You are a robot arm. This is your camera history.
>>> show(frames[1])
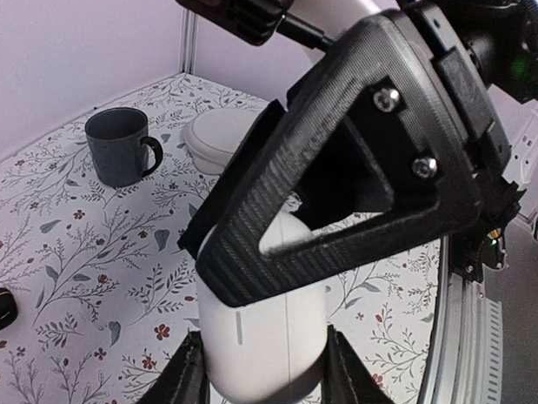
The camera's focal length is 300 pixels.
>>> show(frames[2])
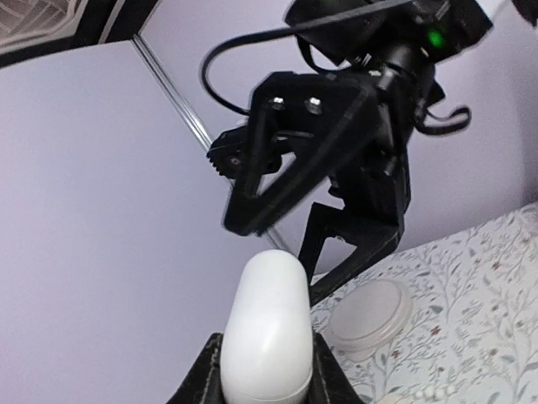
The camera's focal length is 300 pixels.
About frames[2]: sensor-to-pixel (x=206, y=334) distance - 65 cm
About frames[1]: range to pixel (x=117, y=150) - 34 cm
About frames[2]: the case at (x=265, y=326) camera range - 7 cm
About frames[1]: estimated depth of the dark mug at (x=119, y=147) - 34 cm
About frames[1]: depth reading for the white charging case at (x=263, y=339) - 8 cm
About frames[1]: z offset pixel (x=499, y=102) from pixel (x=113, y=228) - 13 cm
